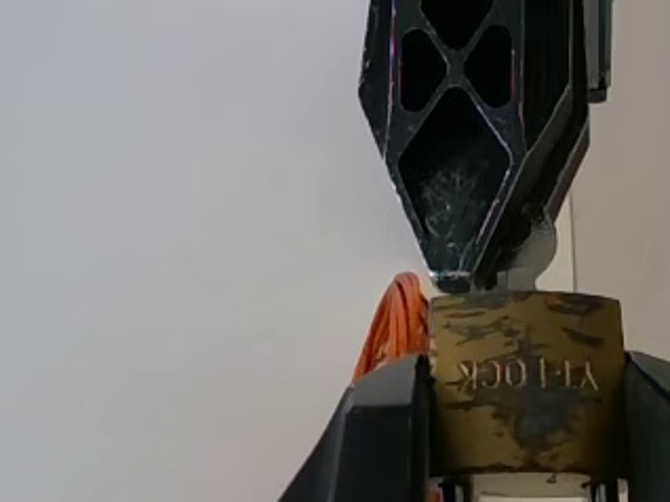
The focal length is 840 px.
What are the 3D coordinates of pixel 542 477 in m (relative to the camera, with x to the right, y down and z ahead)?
(0.023, 0.025, 0.087)

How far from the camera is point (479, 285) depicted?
0.345 feet

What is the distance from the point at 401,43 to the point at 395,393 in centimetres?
4.8

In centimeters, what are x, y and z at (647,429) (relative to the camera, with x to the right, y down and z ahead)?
(3.2, 1.8, 8.2)

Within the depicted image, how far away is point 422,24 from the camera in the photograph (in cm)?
10.9

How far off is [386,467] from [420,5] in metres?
0.063

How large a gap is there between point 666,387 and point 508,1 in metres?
0.053

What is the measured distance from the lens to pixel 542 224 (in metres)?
0.108

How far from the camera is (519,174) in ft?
0.335

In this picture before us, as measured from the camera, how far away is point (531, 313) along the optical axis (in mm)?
93

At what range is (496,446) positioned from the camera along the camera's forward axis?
0.087 meters

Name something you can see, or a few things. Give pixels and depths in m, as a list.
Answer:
- brass padlock (529, 382): 0.090 m

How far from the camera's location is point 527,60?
10.3cm

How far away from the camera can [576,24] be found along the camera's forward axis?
0.359ft
